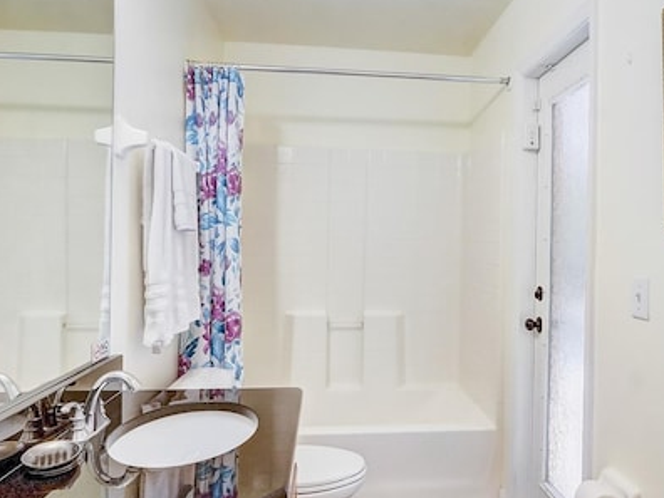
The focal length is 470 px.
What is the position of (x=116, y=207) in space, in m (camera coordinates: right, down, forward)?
(-0.65, -0.13, 1.56)

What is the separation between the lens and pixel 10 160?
103cm

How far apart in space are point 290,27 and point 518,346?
6.77 feet

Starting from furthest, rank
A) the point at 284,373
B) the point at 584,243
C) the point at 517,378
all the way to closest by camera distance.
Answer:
the point at 284,373, the point at 517,378, the point at 584,243

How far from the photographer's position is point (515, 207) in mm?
2099

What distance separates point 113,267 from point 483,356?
72.2 inches

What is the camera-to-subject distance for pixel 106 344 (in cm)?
149

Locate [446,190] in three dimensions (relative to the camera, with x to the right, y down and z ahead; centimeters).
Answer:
(75, -38, 297)

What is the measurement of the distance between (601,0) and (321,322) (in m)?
2.17

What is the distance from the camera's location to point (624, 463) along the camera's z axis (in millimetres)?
1263

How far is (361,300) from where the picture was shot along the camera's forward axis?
2.97 m

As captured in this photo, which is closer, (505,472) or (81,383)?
(81,383)

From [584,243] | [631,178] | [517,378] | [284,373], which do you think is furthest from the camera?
[284,373]

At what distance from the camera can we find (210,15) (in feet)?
8.34

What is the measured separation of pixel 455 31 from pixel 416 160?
0.78m

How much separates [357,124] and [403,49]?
530 mm

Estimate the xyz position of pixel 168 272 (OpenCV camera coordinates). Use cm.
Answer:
(-55, 8, 171)

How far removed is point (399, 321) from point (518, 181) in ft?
4.08

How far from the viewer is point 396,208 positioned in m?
2.97

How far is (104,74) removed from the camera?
143 centimetres

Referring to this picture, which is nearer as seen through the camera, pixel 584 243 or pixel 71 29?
pixel 71 29

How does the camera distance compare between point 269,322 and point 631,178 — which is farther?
point 269,322

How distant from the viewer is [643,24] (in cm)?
118
